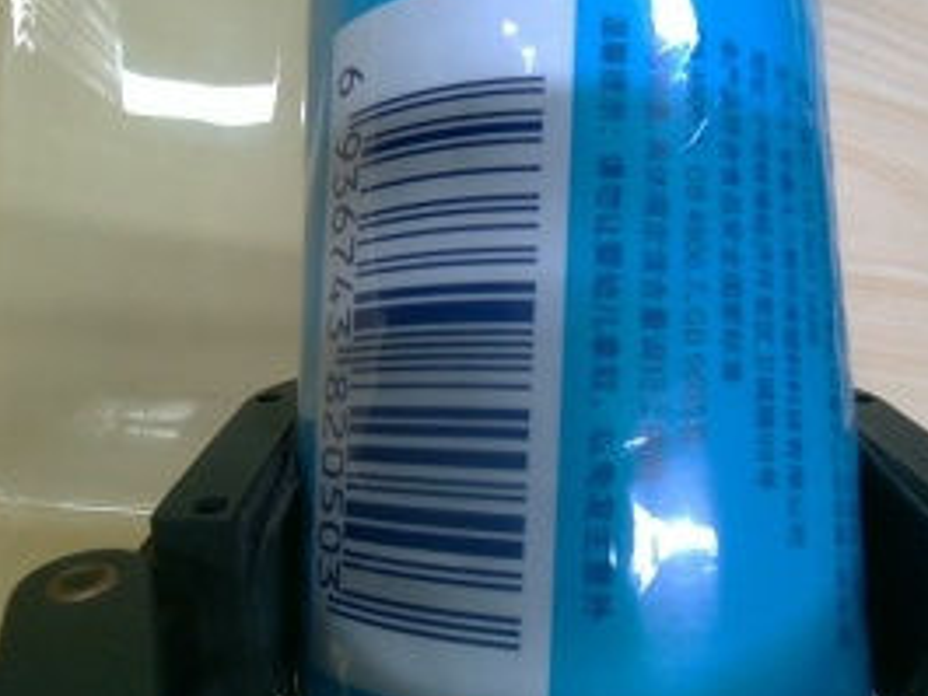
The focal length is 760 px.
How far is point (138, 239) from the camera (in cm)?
23.0
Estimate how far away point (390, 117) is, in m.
0.069
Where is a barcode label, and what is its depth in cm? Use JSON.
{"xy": [449, 110], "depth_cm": 6.7}
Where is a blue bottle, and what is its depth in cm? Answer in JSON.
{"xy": [586, 634], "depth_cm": 6.2}
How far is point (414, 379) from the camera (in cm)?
6.7
